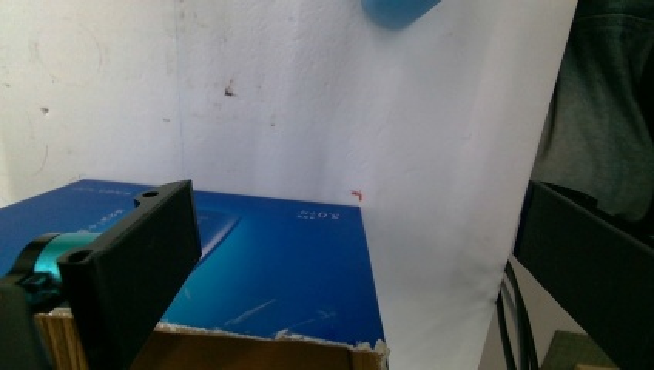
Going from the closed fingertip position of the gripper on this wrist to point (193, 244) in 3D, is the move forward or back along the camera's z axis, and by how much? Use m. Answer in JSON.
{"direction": "back", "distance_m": 0.017}

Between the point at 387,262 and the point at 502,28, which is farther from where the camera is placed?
the point at 387,262

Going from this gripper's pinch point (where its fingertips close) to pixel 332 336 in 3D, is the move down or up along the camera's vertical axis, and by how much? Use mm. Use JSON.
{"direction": "down", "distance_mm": 62}

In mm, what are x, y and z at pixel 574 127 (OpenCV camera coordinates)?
(256, -60, 345)

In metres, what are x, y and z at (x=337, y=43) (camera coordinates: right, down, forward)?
(0.007, -0.109, 0.257)

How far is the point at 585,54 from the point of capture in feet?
1.109

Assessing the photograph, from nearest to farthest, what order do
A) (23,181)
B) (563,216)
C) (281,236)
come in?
(563,216)
(281,236)
(23,181)

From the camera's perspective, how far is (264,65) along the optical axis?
26.2cm

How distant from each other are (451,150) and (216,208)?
0.195m

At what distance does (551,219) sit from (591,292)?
0.019 m

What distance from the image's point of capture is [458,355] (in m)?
0.341

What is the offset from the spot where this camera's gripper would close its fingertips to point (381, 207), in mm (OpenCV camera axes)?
(38, 18, 183)

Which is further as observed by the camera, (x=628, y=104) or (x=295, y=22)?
(x=628, y=104)

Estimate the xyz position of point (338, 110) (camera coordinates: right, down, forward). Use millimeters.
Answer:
(9, -61, 271)

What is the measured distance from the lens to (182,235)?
89 millimetres

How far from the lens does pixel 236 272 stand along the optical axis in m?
0.178

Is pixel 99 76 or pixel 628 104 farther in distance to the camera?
pixel 628 104

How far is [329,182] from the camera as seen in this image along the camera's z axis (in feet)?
0.947

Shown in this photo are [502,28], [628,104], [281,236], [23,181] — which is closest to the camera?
[281,236]

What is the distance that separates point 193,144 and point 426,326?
278mm

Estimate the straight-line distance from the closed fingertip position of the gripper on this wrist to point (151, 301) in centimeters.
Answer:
6.6

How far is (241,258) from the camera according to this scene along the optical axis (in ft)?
0.631

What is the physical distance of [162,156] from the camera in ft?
0.934

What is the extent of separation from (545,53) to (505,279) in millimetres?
204

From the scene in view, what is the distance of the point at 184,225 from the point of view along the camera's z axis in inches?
3.54

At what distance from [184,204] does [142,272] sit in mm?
23

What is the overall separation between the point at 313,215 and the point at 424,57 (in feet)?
0.491
